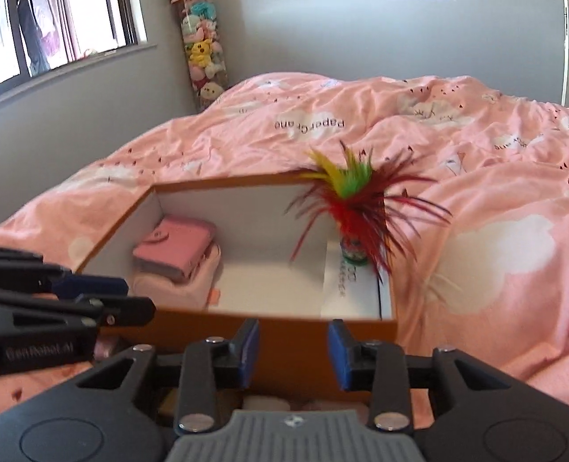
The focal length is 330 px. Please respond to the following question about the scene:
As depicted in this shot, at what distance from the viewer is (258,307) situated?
376 mm

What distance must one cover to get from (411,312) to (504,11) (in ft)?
6.931

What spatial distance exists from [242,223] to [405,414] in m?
0.395

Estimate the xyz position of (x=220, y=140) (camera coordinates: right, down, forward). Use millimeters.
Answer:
(-160, -228, 803)

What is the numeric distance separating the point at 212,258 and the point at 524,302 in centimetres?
35.1

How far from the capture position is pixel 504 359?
0.200 meters

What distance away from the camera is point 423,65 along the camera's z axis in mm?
1771

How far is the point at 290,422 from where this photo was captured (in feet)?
0.176

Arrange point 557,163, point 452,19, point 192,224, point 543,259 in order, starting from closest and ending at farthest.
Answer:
point 543,259 < point 192,224 < point 557,163 < point 452,19

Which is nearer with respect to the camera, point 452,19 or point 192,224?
point 192,224

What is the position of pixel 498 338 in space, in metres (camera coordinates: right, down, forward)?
(0.166, 0.082, 0.210)

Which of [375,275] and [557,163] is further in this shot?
[557,163]

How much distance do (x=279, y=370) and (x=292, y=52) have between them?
7.388ft

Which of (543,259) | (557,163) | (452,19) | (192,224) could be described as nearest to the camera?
(543,259)

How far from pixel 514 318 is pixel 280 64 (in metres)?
2.302

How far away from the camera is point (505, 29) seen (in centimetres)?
140.0

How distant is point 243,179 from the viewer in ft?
1.315

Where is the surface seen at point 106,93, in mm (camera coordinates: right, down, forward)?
(-1038, -807, 1616)

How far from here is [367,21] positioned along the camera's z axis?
175.5 centimetres

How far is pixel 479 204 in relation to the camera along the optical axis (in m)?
0.356

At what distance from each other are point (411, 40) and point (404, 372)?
218.7 cm

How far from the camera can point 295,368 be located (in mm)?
241

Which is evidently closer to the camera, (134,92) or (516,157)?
(516,157)
